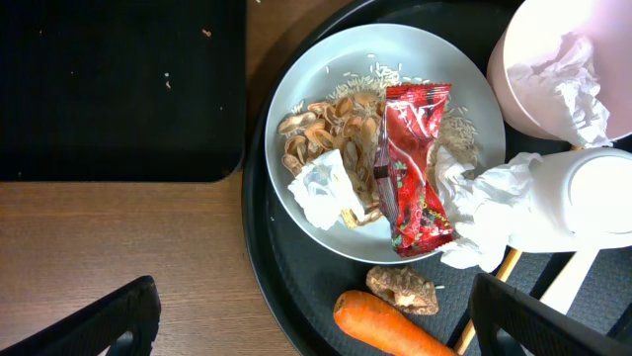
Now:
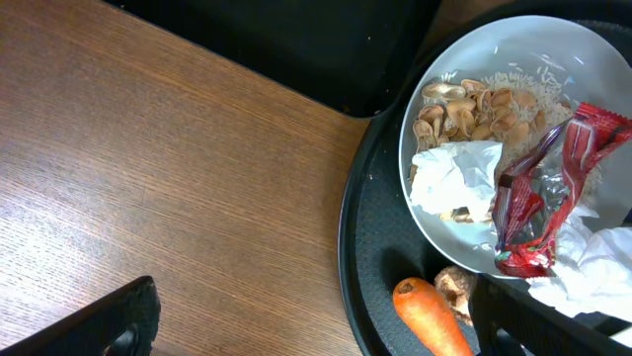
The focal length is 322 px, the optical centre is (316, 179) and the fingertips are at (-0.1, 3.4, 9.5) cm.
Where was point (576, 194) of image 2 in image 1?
[418, 163]
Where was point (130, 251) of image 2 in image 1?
out of view
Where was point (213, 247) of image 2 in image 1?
[166, 338]
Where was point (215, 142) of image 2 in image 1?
[133, 247]
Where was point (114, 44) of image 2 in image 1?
[24, 204]
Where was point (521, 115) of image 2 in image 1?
[367, 112]
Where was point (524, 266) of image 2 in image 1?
[425, 241]
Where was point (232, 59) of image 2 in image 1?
[117, 180]
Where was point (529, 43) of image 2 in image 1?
[351, 52]
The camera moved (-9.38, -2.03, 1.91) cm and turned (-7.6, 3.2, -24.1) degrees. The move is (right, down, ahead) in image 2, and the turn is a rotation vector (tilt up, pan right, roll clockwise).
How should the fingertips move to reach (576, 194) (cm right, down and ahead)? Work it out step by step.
Same point in image 1: (418, 163)
Lens distortion: small
With the camera's turn undone = (418, 163) rotated by (7.6, -3.2, 24.1) degrees = (406, 161)
Disparity in x = 406 - 576 = -170 px
Pixels from centre = 406 - 316 = 90 px
Depth = (focal length · move right - pixels from centre · move ahead) / disparity = (322 · (-9.38) - 90 · 1.91) / (-170) = (-3020.36 - 171.9) / (-170) = -3192.26 / (-170) = 18.8 cm
Right of the camera ≈ 15.5 cm
Down from the camera ≈ 0.9 cm
Offset = (right, down, depth) - fingertips = (15.5, 0.9, 18.8) - (-0.1, 3.4, 9.5) = (15.6, -2.5, 9.3) cm
Would closing now pinch that exact spot? no
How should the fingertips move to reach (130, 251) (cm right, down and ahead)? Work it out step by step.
Same point in image 1: out of view, so can't triangulate
Depth by eye ≈ 23.9 cm
Right of the camera = (x - centre x) · depth / focal length = (130 - 316) · 23.9 / 322 = -13.8 cm
Down from the camera = (y - centre y) · depth / focal length = (251 - 179) · 23.9 / 322 = 5.3 cm
Offset = (right, down, depth) - fingertips = (-13.8, 5.3, 23.9) - (-0.1, 3.4, 9.5) = (-13.7, 1.9, 14.4) cm
Would closing now pinch that exact spot? no
